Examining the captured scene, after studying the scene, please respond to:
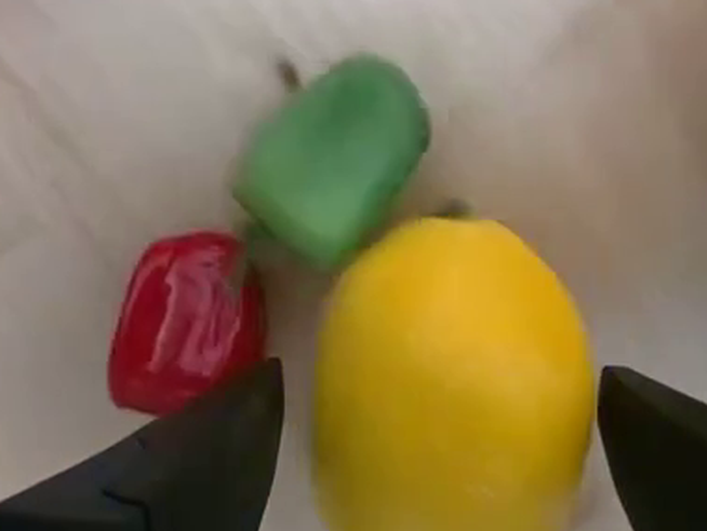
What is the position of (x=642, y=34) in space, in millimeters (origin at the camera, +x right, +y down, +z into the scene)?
(54, -43, 110)

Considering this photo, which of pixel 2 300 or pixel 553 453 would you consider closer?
pixel 553 453

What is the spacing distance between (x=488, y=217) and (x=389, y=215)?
0.065ft

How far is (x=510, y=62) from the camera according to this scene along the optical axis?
11.2 centimetres

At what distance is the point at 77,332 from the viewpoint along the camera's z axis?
0.13 meters

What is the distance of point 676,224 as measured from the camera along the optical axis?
119 millimetres

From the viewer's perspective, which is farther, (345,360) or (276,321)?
(276,321)

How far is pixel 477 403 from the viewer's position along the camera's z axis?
84mm

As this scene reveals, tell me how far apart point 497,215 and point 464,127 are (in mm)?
19

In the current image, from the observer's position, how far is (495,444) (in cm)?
8.4

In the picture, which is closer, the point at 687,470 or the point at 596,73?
the point at 687,470

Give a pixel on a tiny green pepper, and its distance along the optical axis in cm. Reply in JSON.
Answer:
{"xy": [335, 159], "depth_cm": 9.8}

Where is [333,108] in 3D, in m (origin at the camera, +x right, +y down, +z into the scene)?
(-0.003, -0.025, 0.098)

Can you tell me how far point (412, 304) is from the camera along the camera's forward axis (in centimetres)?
8.8

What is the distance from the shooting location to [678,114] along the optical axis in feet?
0.37

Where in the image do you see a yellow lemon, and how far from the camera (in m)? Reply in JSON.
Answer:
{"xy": [449, 401], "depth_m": 0.084}

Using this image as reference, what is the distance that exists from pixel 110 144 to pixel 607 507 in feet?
0.44

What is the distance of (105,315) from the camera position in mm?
128
